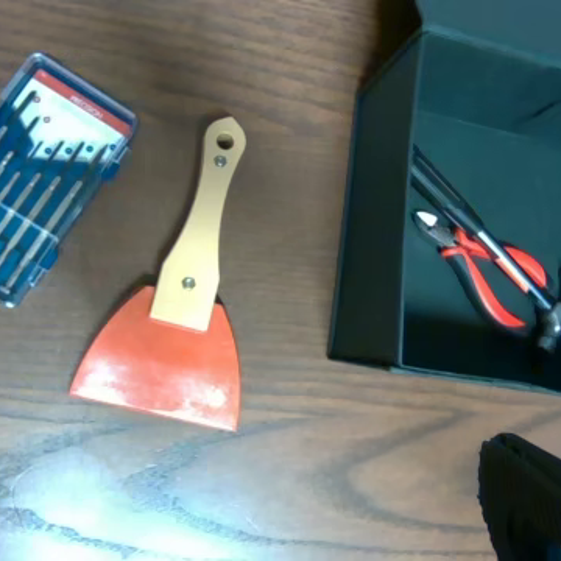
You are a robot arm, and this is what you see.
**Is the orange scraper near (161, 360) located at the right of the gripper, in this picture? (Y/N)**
N.

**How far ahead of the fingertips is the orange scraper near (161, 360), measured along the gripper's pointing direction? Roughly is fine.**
0.17 metres more.

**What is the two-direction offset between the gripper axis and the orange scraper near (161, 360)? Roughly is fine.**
Move the gripper 0.04 metres left and 0.09 metres down.

